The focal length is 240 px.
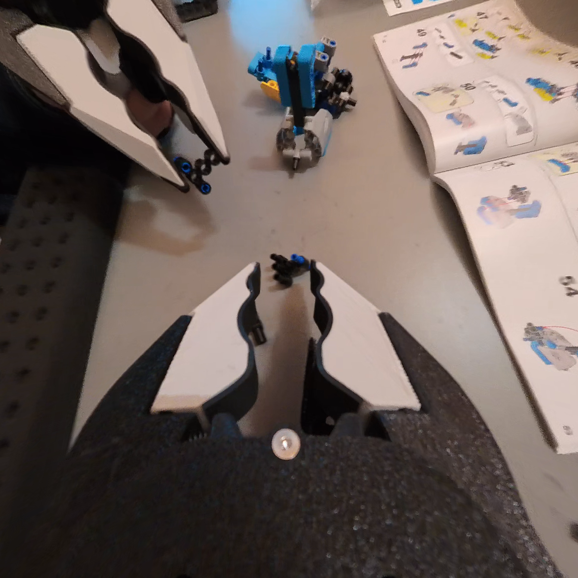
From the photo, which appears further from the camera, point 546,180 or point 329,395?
point 546,180

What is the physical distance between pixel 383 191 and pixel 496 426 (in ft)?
0.55

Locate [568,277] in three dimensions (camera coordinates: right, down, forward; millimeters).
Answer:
(168, -7, 146)

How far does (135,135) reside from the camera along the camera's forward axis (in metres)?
0.13

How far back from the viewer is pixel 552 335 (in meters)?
0.14

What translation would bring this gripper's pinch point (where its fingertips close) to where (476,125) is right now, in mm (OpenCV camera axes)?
(136, -103, 22)

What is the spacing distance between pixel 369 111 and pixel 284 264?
6.73 inches

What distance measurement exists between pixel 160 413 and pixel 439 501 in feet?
0.21

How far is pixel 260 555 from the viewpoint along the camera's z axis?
3.8cm

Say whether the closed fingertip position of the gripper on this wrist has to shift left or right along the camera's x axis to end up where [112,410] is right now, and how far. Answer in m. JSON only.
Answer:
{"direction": "left", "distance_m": 0.044}

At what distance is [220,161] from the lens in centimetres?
15.0

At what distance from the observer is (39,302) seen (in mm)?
184

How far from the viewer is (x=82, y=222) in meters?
0.21

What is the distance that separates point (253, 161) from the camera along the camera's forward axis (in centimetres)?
22.3

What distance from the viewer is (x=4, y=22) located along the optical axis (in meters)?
0.12

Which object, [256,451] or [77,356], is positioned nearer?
[256,451]

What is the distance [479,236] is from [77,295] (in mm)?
292

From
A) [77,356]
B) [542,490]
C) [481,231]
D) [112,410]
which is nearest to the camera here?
[112,410]

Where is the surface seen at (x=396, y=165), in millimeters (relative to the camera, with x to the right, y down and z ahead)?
(87, -100, 197)

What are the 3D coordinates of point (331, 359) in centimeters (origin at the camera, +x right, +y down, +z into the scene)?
(1.3, 2.2, 7.5)

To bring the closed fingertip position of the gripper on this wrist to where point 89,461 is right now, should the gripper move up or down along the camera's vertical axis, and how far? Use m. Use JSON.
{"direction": "down", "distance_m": 0.052}

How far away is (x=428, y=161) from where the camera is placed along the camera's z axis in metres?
0.19

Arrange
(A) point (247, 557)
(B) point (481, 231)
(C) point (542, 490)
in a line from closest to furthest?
(A) point (247, 557), (C) point (542, 490), (B) point (481, 231)

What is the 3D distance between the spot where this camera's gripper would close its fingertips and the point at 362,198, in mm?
91

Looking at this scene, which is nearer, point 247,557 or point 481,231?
point 247,557

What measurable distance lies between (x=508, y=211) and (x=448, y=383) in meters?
0.15

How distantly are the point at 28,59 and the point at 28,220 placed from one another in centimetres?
14.6
